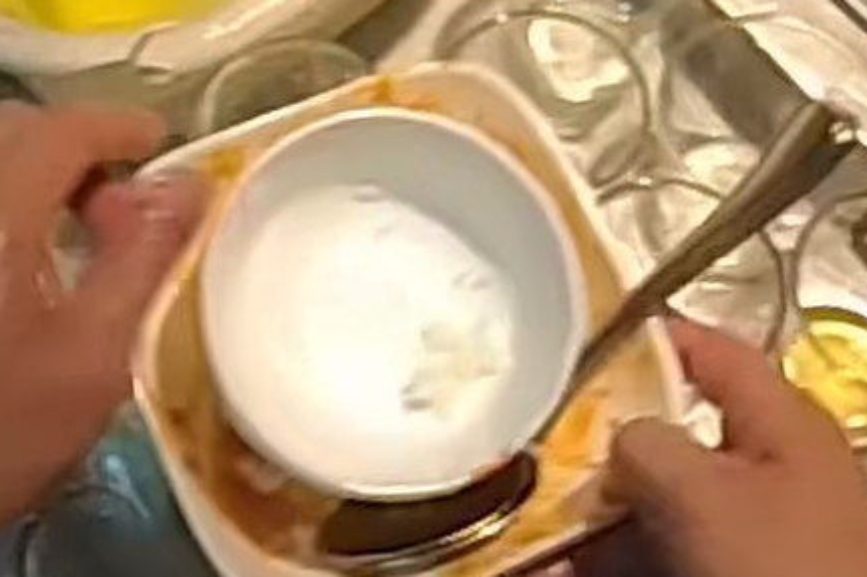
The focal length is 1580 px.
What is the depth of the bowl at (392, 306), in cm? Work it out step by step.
Edges: (392, 107), (392, 505)
True span ≈ 11.7 cm
Span in pixels = 505 - 107 = 398 px
Depth = focal length × true span / span in pixels = 1580 × 11.7 / 398 = 46.4 cm
